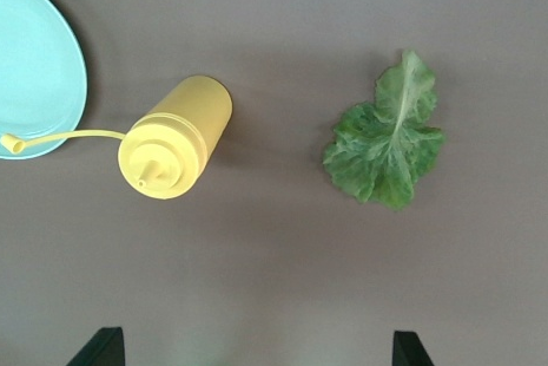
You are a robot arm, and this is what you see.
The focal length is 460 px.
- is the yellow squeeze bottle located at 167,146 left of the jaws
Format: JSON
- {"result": true}
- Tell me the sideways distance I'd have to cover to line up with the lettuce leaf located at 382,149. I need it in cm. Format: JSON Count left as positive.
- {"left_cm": -10.8}
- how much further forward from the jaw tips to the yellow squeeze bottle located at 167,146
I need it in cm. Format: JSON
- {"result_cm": 17.3}
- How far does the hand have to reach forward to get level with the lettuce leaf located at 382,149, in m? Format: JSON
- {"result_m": 0.325}
